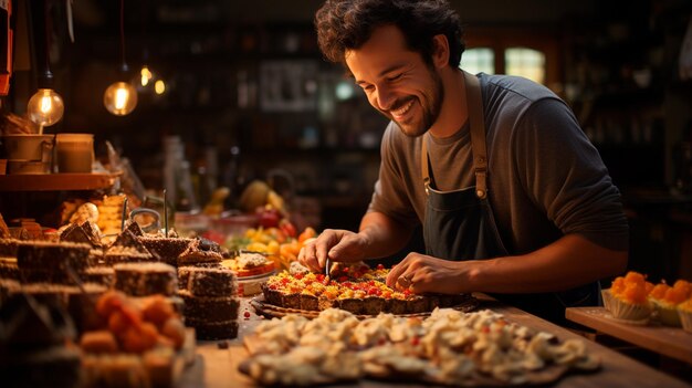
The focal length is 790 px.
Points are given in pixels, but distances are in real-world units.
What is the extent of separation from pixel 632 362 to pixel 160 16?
8.81m

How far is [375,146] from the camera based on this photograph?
10180 mm

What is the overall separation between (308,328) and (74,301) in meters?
0.60

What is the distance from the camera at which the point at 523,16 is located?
10336 millimetres

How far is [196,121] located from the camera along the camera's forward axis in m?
10.3

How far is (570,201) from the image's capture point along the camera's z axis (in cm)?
274

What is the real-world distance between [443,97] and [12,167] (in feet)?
5.98

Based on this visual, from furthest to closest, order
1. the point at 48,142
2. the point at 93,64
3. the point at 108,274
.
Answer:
the point at 93,64, the point at 48,142, the point at 108,274

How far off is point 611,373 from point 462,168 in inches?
54.9

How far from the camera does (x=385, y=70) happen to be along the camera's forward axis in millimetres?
2955

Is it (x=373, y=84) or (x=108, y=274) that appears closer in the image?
(x=108, y=274)

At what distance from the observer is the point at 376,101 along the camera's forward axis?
3.05m

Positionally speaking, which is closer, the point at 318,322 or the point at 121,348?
the point at 121,348

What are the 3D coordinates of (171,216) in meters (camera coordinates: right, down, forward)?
(-1.00, 0.13, 4.54)

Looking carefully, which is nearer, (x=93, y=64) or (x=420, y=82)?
(x=420, y=82)

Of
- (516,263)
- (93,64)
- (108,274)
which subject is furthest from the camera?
(93,64)

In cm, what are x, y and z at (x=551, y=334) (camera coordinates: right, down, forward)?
(57, 39, 221)

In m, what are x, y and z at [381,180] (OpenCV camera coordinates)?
(0.17, -0.06, 3.81)

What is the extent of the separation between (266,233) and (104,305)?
3.02 m

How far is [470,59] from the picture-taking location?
34.2 feet

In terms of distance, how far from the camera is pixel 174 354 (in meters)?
1.74

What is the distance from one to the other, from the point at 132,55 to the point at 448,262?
7.94 meters

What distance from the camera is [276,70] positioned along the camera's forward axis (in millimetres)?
10312
